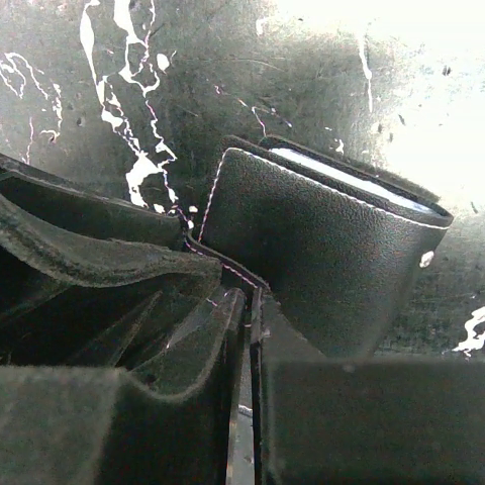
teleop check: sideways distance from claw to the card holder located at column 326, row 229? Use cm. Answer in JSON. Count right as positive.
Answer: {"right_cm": 2.7}
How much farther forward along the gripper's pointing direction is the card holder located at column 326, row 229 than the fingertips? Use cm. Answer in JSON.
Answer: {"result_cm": 1.4}
